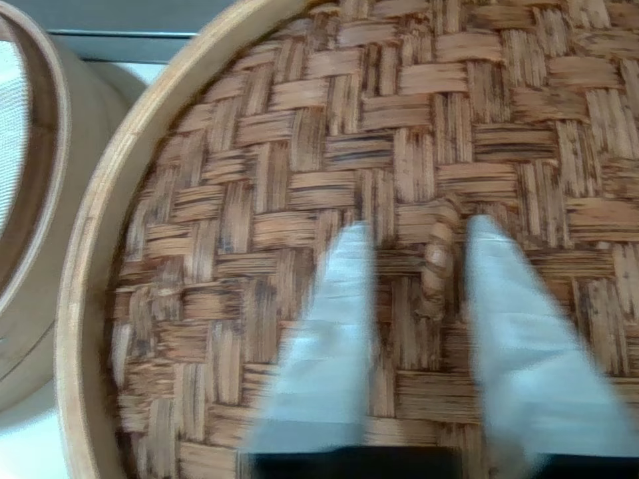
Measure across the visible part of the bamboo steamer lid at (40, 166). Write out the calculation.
Real size: about 24.6 cm
Edge pixels: (40, 30), (40, 386)
Size in pixels = 386 - 30 = 356 px
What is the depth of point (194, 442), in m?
0.17
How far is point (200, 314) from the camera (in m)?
0.18
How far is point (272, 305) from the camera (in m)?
0.18
